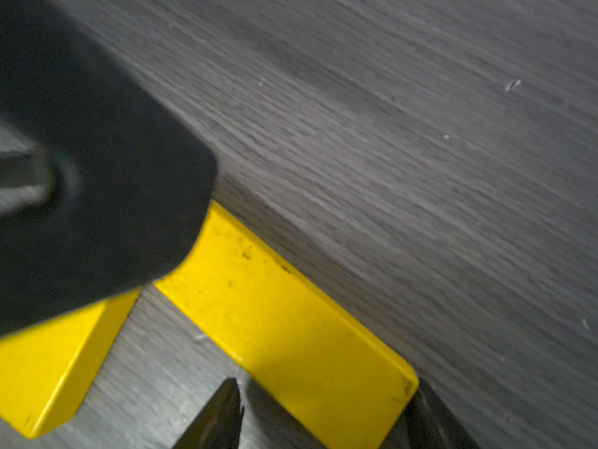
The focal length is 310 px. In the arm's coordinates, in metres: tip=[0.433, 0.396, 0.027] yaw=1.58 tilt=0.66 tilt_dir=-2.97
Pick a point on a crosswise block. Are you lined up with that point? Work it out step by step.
Crosswise block: pixel (300, 335)
Where the gripper would land if lowered straight down: (333, 392)
Gap right in the image ≈ -0.009 m
Gap up in the image ≈ 0.017 m
Image right, in the arm's axes = (cos(yaw), sin(yaw)) = (cos(1.58), sin(1.58)) = (-0.009, 1.000)
Image up, in the arm's axes = (-sin(yaw), cos(yaw)) = (-1.000, -0.009)
Move = gap right × image right + gap up × image up = -0.009 × (-0.009, 1.000) + 0.017 × (-1.000, -0.009) = (-0.017, -0.009) m
Goal = tip + move = (0.433, 0.396) + (-0.017, -0.009) = (0.416, 0.387) m
Distance to move = √((-0.017)² + (-0.009)²) = 0.019 m
Lined up (within 0.02 m)? 0.019 < 0.02, so yes
